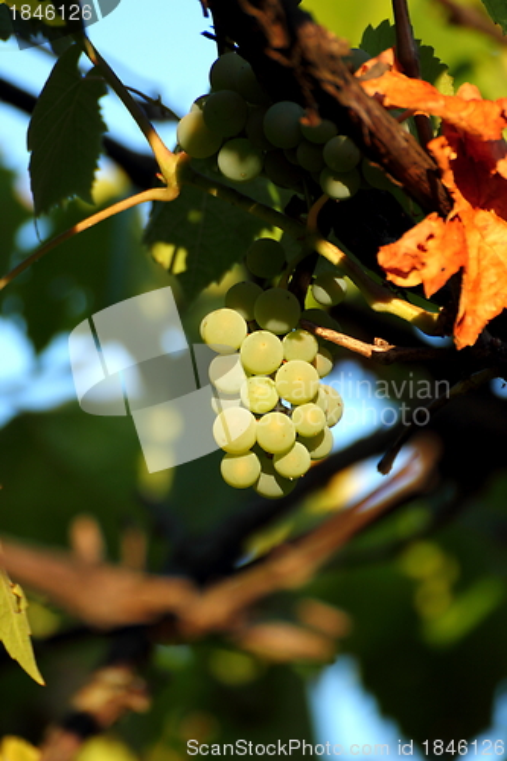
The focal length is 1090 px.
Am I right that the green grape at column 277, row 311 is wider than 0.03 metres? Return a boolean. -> False
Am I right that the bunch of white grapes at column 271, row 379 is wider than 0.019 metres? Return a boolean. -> True
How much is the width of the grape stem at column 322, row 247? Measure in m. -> 0.005
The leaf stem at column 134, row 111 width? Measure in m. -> 0.004
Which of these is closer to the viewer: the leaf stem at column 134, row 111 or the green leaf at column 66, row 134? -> leaf stem
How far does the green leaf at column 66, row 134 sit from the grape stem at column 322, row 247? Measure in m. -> 0.152
